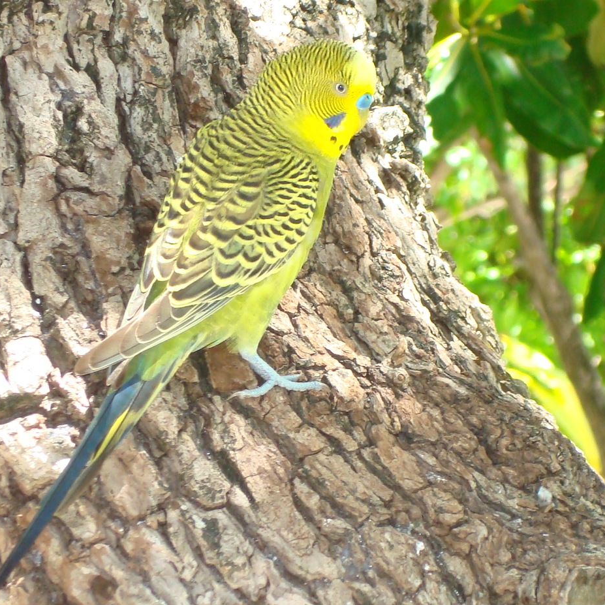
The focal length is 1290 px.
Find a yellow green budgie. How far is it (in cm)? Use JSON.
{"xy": [225, 245], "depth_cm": 41.0}
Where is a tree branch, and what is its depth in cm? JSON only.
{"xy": [564, 331], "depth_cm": 74.7}
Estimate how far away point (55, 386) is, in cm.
36.4
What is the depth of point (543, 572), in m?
0.345
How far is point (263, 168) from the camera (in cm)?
43.2
